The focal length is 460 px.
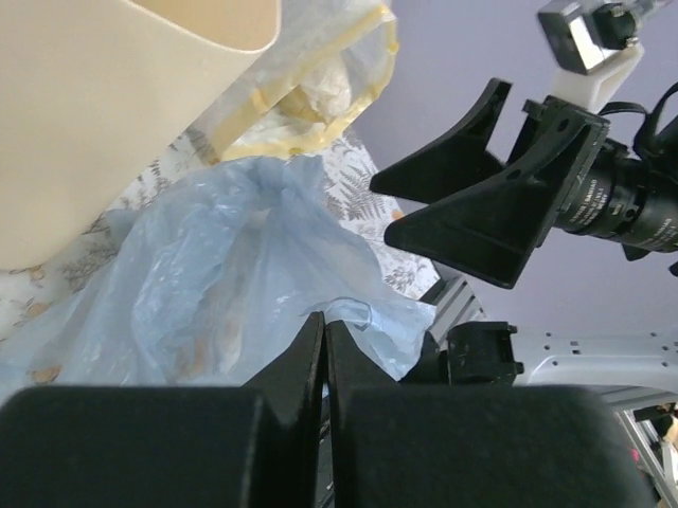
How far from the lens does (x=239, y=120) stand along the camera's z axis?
470 millimetres

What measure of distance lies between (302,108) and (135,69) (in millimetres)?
476

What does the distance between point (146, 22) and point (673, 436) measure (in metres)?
1.843

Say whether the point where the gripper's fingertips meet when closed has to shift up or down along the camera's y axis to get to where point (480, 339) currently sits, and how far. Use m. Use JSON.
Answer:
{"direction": "down", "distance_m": 0.077}

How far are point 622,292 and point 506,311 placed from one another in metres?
0.189

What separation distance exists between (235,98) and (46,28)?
0.334m

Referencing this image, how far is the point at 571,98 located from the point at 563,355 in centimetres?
32.1

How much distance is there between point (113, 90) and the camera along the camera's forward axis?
179mm

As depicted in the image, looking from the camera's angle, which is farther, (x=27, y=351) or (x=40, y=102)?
(x=27, y=351)

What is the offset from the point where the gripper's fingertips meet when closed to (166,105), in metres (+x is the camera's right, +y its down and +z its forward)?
(-0.072, -0.086, 0.050)

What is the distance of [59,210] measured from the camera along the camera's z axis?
25.9 centimetres

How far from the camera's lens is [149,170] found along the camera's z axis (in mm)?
452

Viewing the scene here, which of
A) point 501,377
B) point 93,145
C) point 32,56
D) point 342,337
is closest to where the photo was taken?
point 342,337

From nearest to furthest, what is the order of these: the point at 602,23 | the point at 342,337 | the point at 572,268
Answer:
the point at 342,337
the point at 602,23
the point at 572,268

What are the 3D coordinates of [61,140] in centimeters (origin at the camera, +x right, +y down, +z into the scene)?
(-12.4, -5.1, 20.1)

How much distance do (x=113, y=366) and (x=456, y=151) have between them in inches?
11.03

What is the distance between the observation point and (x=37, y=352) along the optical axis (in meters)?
0.296

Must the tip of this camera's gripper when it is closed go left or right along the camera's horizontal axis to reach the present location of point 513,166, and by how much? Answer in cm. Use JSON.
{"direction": "right", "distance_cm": 9.9}

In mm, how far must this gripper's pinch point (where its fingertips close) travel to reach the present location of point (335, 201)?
525

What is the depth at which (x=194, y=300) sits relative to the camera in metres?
0.308

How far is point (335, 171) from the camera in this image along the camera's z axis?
69.7cm

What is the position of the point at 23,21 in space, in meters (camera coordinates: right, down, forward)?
(-0.101, -0.074, 0.143)

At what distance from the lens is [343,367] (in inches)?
3.73

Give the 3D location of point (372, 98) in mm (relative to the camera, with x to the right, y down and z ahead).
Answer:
(55, -257, 759)

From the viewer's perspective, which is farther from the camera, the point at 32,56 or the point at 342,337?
the point at 32,56

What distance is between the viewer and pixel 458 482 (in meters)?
0.030

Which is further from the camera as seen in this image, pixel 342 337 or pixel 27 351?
pixel 27 351
